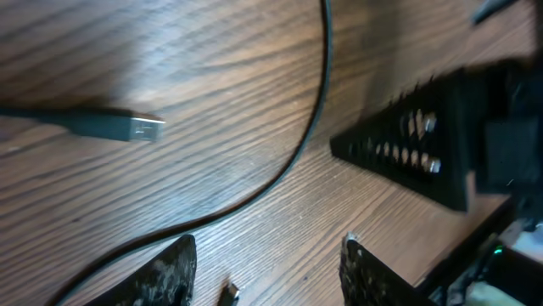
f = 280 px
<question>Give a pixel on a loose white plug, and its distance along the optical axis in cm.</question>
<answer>There isn't a loose white plug in this view.</answer>
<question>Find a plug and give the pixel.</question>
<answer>(128,127)</answer>
